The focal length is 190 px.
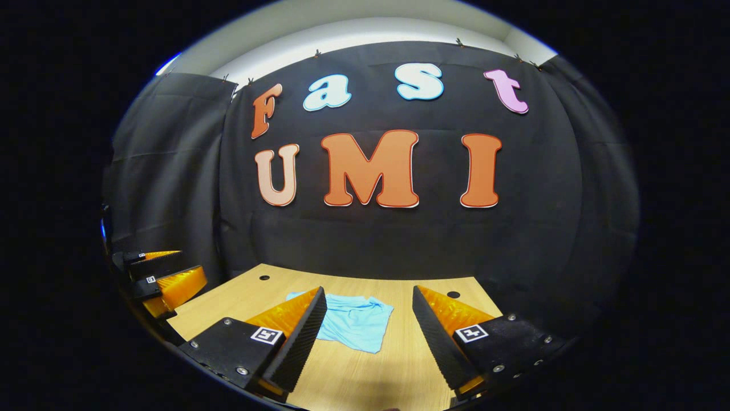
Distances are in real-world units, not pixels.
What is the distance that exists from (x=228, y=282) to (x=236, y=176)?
566 mm

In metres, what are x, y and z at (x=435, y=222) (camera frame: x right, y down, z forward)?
(0.247, 0.049, 0.619)

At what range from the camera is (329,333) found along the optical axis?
0.386 meters

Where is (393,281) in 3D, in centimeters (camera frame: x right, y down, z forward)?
(11.3, 33.9, 70.9)

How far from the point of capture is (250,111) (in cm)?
70.7

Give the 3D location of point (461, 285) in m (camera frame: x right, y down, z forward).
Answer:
(0.384, 0.341, 0.609)

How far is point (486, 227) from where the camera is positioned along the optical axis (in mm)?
579

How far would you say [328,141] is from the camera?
0.637m

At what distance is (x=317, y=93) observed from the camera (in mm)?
621

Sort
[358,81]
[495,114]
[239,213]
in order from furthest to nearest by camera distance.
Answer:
[239,213] > [358,81] > [495,114]

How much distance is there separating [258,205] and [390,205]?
0.618m

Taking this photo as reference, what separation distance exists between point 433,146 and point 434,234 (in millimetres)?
356

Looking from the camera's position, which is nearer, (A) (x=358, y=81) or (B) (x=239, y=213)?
(A) (x=358, y=81)

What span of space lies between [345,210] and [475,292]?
2.026ft

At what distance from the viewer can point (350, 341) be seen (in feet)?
1.178

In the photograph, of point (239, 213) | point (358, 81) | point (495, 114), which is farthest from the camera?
point (239, 213)

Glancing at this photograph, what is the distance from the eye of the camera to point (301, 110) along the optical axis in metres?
0.646

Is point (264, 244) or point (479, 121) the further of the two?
point (264, 244)

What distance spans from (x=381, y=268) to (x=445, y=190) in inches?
16.82

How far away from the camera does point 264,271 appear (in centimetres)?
75.6

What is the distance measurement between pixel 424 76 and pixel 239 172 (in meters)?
0.961

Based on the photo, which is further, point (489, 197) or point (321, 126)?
point (321, 126)

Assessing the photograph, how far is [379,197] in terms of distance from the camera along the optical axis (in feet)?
2.079
